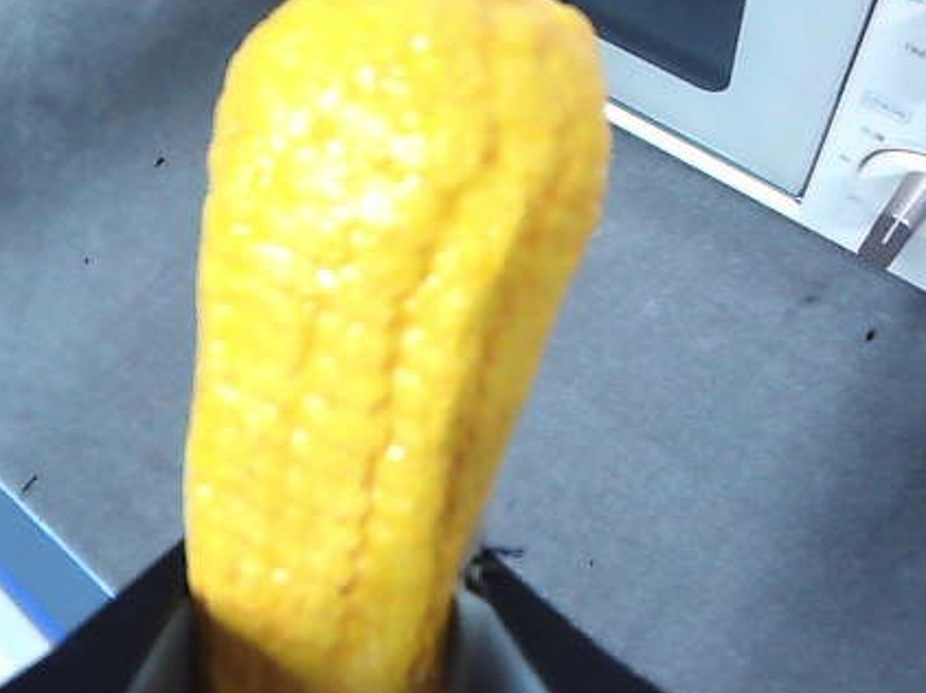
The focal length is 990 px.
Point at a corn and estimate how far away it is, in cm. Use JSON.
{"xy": [411, 145], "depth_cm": 8.4}
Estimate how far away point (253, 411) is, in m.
0.095
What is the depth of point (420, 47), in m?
0.084
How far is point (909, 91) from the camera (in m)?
0.264
